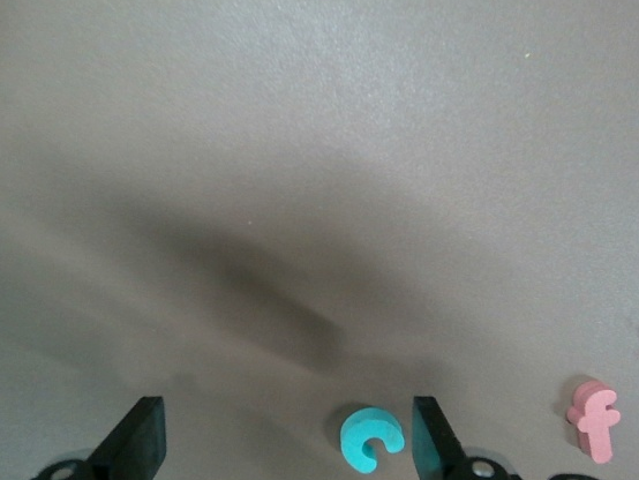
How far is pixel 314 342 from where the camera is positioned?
172mm

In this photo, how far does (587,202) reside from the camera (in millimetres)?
163

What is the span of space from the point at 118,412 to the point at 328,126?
0.139 m

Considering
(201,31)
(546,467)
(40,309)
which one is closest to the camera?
(201,31)

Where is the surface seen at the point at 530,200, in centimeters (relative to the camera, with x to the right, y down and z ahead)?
(7.6, -1.4, 16.2)

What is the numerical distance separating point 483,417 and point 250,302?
10.6 cm

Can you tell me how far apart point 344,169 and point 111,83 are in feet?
0.276

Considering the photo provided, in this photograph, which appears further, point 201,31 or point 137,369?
point 137,369

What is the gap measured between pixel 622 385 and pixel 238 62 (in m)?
0.193

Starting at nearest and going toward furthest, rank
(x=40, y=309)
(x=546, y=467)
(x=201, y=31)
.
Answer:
(x=201, y=31) → (x=40, y=309) → (x=546, y=467)

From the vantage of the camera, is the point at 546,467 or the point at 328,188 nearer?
the point at 328,188

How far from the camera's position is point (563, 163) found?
15.9cm

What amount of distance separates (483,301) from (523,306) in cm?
1.6

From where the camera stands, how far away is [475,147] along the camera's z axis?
15.7cm

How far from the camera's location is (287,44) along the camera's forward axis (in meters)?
0.148

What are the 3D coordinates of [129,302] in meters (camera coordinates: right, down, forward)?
(-0.071, 0.024, 0.167)

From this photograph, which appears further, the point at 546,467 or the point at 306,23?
the point at 546,467

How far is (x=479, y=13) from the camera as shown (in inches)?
5.80

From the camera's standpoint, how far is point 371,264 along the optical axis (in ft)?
0.545

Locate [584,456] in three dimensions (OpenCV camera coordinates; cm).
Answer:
(11.1, 9.1, 18.7)

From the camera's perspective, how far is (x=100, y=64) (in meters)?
0.148

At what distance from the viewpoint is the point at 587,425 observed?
0.576ft

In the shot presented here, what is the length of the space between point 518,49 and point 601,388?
0.132 meters
